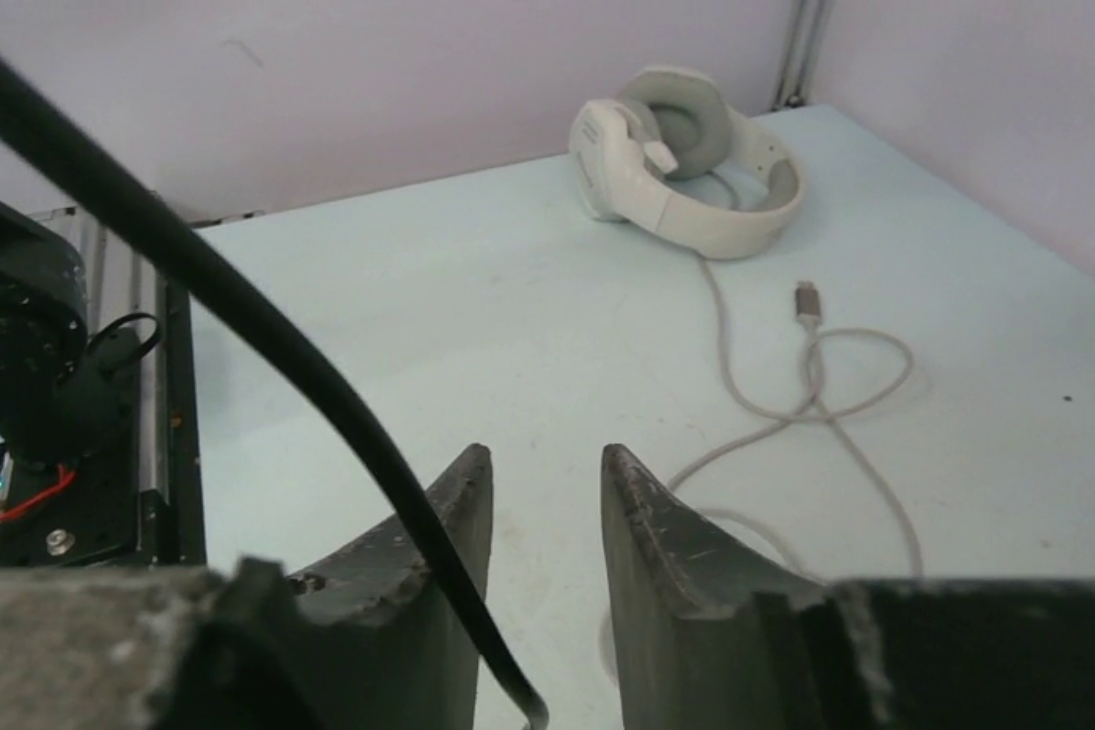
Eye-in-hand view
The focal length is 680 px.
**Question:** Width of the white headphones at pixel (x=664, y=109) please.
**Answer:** 20 centimetres

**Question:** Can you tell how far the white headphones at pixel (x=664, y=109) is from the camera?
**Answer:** 62 centimetres

